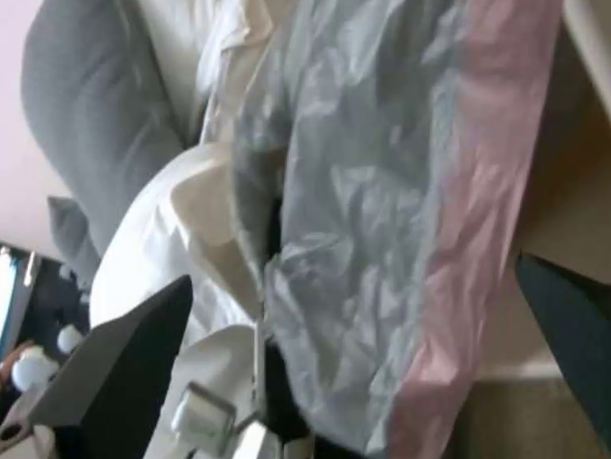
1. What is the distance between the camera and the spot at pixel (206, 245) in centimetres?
36.2 centimeters.
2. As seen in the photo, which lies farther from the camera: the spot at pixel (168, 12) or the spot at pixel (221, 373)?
The spot at pixel (168, 12).
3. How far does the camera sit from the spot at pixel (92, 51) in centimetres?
62.6 centimeters.
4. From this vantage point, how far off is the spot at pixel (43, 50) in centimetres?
65.2 centimeters.
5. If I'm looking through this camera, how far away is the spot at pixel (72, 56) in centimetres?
63.0 centimeters.
